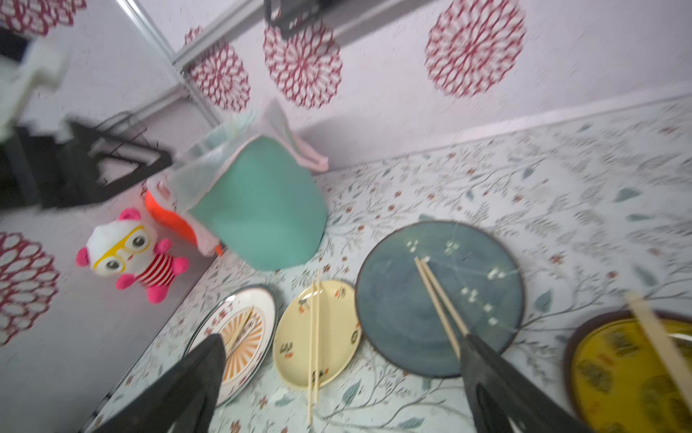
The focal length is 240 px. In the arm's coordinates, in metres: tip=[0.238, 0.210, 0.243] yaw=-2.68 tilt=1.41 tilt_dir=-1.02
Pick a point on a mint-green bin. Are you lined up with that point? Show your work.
Mint-green bin: pixel (262, 209)
Spot straight below the gripper: below the picture
Error right in the picture ≈ -0.192 m
Error up in the picture ≈ 0.280 m
Picture right, in the arm's axes = (cos(yaw), sin(yaw)) = (cos(-2.68), sin(-2.68)) = (-0.895, -0.445)
Picture up, in the arm's axes = (-sin(yaw), cos(yaw)) = (0.445, -0.895)
Move = error right × picture right + error up × picture up = -0.192 × (-0.895, -0.445) + 0.280 × (0.445, -0.895) = (0.296, -0.165) m
Target = tip + move = (0.238, 0.210) + (0.296, -0.165) = (0.534, 0.045) m
Length of the move = √(0.296² + (-0.165)²) = 0.339 m
Lined up (within 0.02 m)? 0.339 ≥ 0.02, so no
